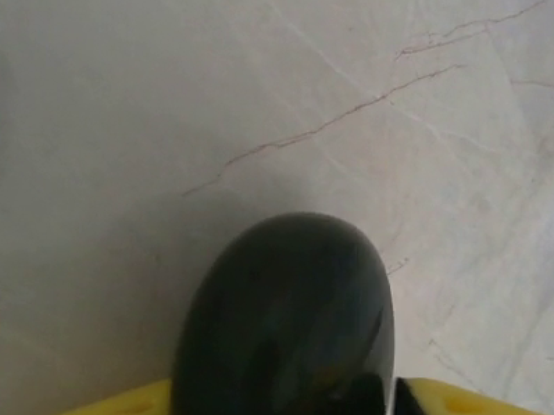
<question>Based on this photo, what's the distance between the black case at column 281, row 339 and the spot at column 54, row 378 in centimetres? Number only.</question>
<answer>3.8</answer>
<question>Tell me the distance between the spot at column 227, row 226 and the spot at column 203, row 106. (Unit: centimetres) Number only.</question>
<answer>2.1</answer>
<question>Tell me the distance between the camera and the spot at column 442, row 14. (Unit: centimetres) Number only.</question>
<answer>11.8</answer>
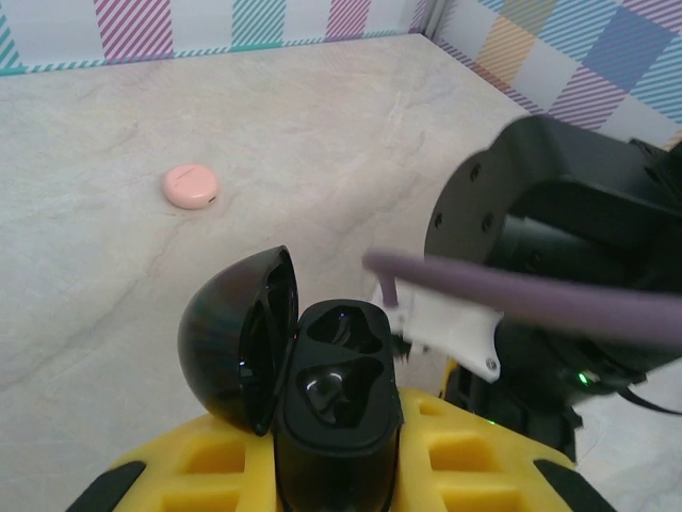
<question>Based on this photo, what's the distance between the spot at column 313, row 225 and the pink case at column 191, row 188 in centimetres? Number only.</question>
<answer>11.7</answer>
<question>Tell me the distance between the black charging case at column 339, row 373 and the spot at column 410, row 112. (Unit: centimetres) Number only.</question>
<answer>56.8</answer>
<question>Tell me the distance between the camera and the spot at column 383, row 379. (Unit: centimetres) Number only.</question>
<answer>7.5</answer>
